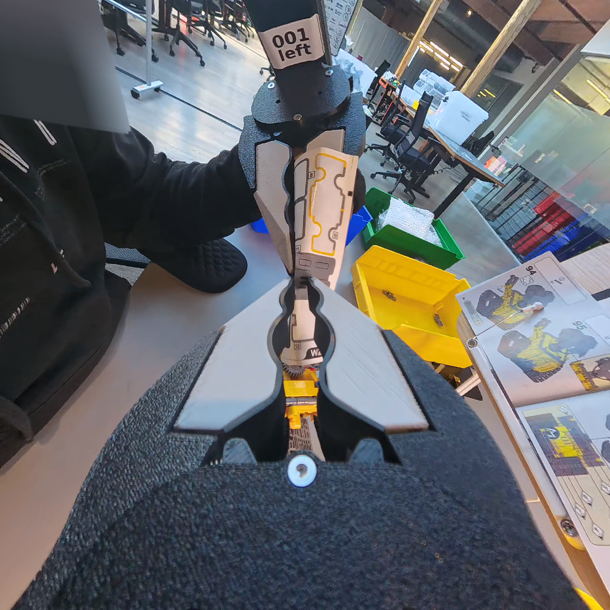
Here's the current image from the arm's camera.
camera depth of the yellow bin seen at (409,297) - 665 mm
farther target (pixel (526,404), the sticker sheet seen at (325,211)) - Pixel (526,404)
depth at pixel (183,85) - 2778 mm
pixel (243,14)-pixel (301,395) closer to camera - Pixel (301,395)
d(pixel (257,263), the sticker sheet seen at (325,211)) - 382 mm
